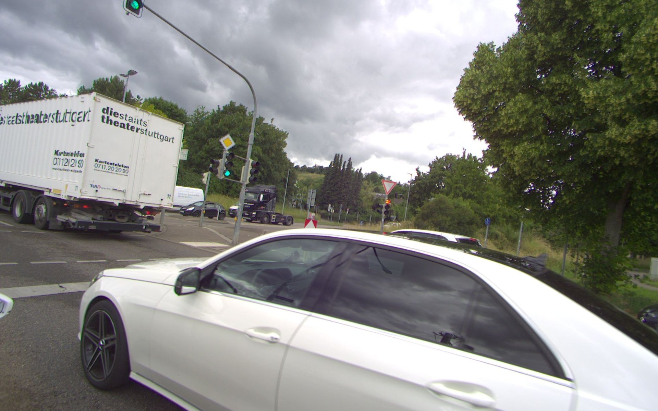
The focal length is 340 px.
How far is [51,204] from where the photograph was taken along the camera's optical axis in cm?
949

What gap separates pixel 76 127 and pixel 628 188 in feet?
50.1

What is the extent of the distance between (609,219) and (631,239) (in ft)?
7.66

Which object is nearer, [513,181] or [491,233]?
[513,181]

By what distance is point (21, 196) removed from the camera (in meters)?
10.4

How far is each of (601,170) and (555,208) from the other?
245 cm

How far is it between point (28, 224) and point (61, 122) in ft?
10.8

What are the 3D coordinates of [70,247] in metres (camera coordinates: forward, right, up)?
(7.89, -6.07, -0.73)

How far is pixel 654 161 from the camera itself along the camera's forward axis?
7.06 m

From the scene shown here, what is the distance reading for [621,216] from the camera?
1016 cm

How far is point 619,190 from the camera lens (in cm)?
969

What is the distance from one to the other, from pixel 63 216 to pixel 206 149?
48.4 meters

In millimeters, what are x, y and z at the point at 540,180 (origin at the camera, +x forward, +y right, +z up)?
(11471, 7137, 1121)

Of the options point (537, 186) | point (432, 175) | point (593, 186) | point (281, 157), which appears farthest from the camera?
point (281, 157)

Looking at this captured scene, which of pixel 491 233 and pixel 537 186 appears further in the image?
pixel 491 233

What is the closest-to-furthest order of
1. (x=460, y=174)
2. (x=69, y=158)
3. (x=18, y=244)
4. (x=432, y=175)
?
(x=18, y=244)
(x=69, y=158)
(x=460, y=174)
(x=432, y=175)

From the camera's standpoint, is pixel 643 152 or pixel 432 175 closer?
pixel 643 152

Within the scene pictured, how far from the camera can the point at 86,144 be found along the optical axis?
332 inches

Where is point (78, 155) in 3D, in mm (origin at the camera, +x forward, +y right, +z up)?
(8610, -6410, 1449)

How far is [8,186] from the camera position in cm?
1104

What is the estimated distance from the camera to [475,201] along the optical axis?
3297 centimetres

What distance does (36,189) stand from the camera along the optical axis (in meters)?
9.94

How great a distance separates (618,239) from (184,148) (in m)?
13.4
